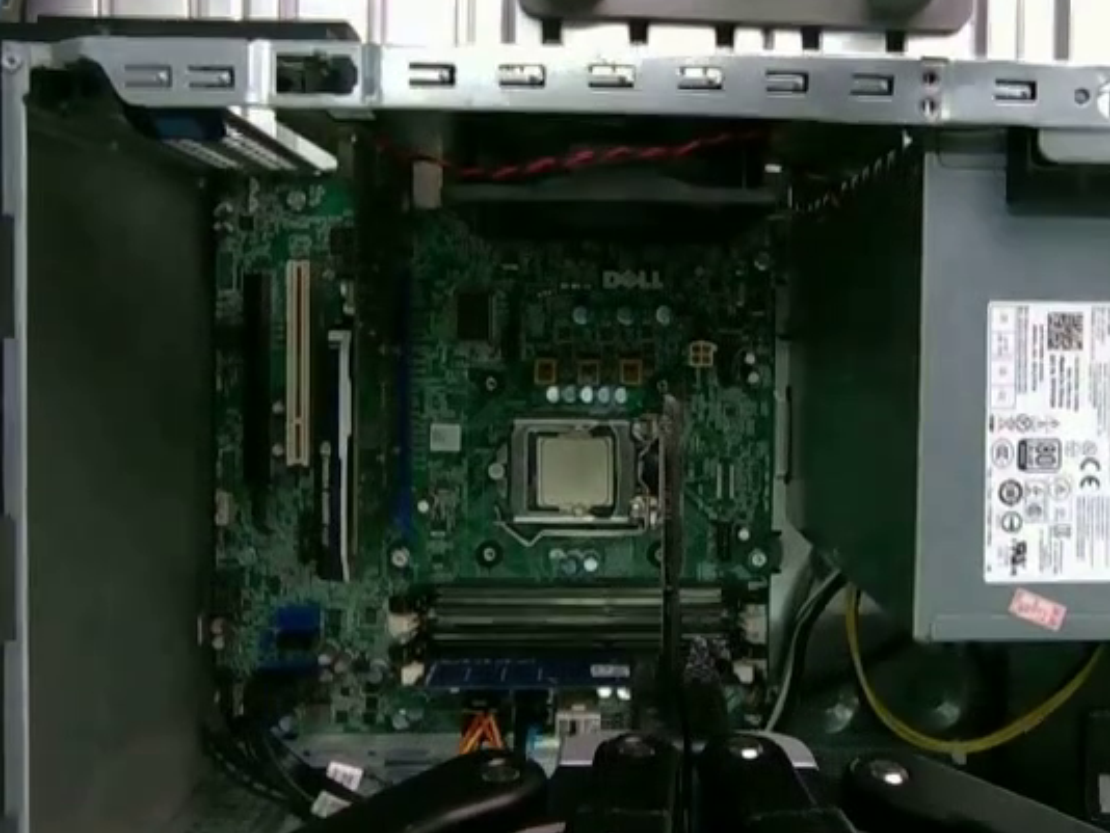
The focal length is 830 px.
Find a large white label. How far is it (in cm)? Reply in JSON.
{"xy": [1063, 360], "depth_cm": 22.6}
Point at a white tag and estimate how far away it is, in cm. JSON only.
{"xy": [341, 771], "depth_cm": 33.7}
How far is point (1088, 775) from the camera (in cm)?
23.3
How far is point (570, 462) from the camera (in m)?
0.36
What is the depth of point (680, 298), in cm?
36.4
